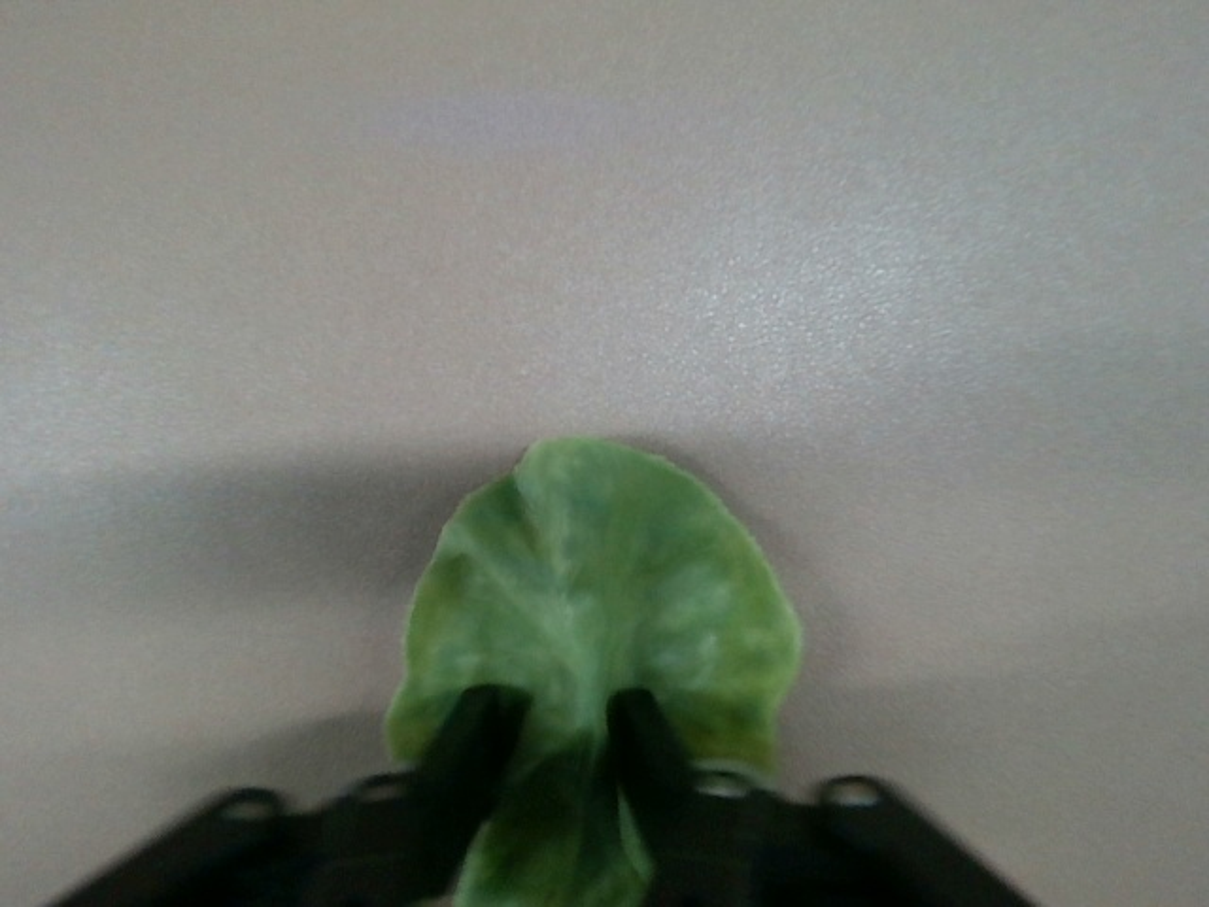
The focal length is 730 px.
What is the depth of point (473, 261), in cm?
14.6
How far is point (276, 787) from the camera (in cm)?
15.5
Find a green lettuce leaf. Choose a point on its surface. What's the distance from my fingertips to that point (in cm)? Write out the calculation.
Where the fingertips would meet: at (560, 722), depth ~ 16.4 cm
Green lettuce leaf: at (594, 575), depth ~ 12.8 cm
Ahead = object depth - fingertip depth = 12.8 - 16.4 = -3.6 cm
Right of the fingertips ~ 0.8 cm
Down from the fingertips ~ -3.9 cm
Straight-line distance = sqrt(ahead**2 + right**2 + down**2) = sqrt((-3.6)**2 + 0.8**2 + (-3.9)**2) = 5.4 cm
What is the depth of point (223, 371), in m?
0.150
